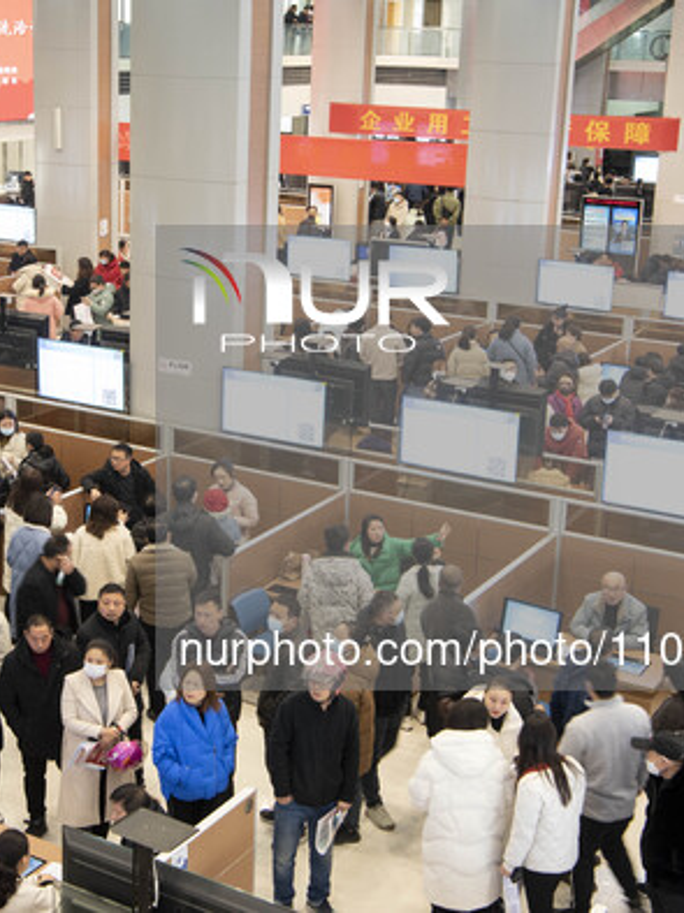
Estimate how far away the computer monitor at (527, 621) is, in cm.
751.2
